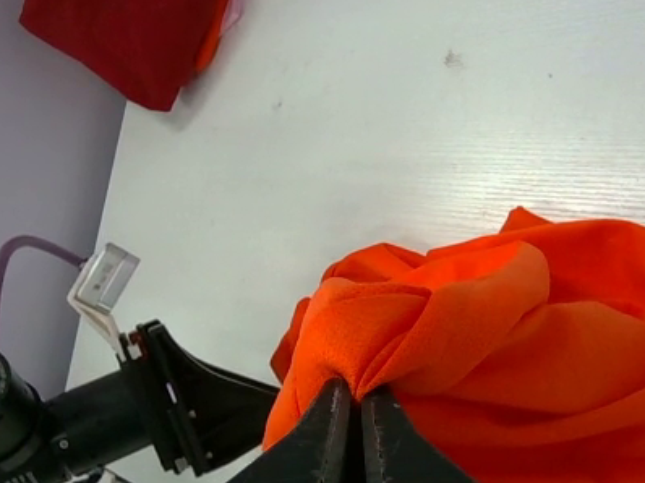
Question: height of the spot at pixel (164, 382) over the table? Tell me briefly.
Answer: Its height is 16.5cm.

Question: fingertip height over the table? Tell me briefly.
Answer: The drop is 29.5cm.

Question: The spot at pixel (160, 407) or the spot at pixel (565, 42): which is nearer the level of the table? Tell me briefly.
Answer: The spot at pixel (565, 42) is lower.

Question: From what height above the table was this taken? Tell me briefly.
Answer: The camera is at 41.4cm.

